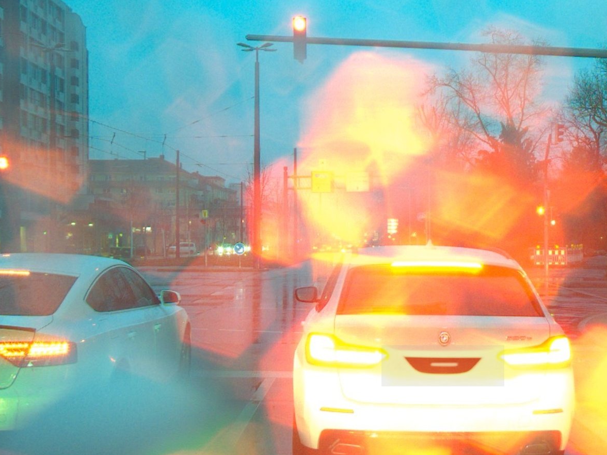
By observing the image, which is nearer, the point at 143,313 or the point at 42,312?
the point at 42,312

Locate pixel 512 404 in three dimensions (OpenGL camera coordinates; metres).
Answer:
(1.20, -0.98, -4.72)

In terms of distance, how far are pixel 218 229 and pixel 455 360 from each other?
45.0m

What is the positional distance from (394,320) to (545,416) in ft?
3.35

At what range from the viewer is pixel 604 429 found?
4641mm

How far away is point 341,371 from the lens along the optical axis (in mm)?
4841

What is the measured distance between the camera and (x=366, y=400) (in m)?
4.76

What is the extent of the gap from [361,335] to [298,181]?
212ft

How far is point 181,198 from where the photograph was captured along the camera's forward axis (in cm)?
4920

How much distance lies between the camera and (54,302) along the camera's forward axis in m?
5.44

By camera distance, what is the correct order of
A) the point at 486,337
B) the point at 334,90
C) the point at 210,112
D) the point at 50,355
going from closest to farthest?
the point at 486,337 → the point at 50,355 → the point at 210,112 → the point at 334,90

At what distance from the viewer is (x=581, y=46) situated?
16026 millimetres

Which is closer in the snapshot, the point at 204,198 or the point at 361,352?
the point at 361,352

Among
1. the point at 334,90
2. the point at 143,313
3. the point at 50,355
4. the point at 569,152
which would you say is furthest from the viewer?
the point at 334,90

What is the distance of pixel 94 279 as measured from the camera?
20.3 ft

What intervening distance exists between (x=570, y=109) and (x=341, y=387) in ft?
42.3

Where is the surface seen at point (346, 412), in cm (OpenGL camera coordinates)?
(24, -97, -455)

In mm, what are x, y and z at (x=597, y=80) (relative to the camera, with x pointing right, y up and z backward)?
(5811, 2774, -16053)

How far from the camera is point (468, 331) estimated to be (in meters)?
4.79

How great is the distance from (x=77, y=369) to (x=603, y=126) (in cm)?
1331

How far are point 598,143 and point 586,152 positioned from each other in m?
0.29

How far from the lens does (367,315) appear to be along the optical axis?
486cm
